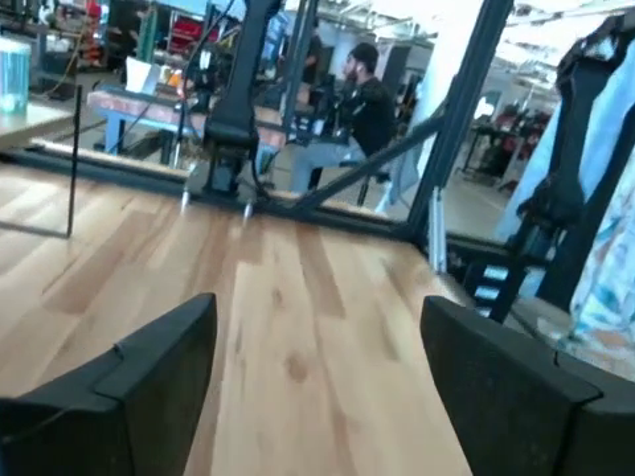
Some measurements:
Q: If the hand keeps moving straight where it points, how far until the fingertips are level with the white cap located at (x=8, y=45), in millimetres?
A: Roughly 315 mm.
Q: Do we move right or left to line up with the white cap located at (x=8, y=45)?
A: Left, that's it.
